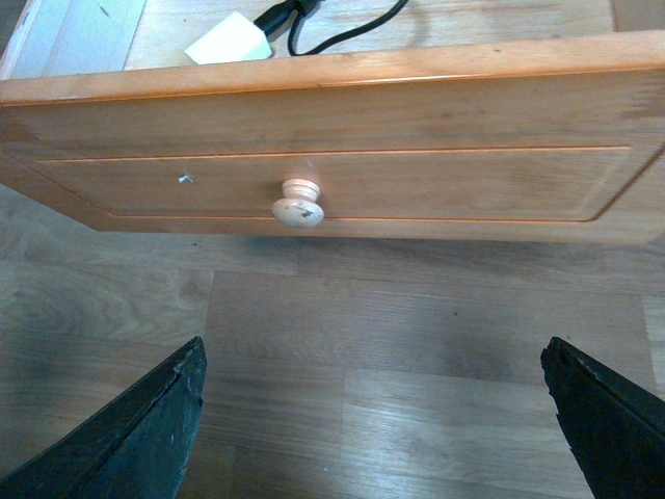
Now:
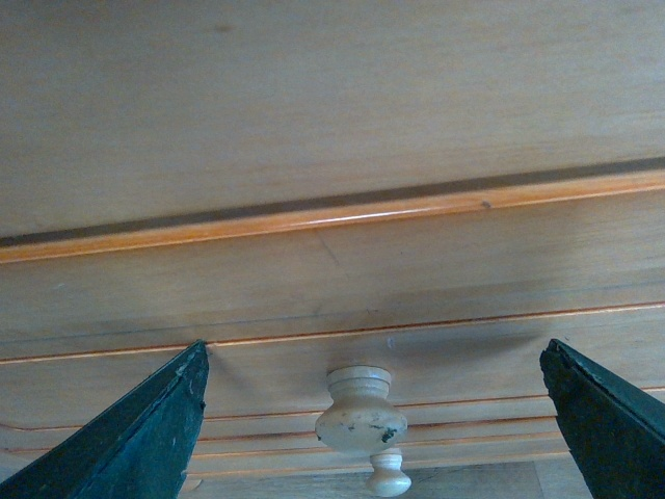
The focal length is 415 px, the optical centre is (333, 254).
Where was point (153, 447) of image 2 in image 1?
on the gripper
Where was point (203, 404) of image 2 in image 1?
on the gripper
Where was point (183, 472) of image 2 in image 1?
on the gripper
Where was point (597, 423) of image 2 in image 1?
on the gripper
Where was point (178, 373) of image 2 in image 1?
on the gripper
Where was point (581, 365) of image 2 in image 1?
on the gripper
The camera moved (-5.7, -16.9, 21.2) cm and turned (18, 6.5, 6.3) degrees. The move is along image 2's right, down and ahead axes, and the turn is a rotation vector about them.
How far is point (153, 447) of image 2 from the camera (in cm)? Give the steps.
In image 1: it moves with the camera, so can't triangulate
Depth ≈ 7.3 cm
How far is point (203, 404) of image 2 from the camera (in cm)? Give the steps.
In image 1: it moves with the camera, so can't triangulate
Depth ≈ 9.3 cm
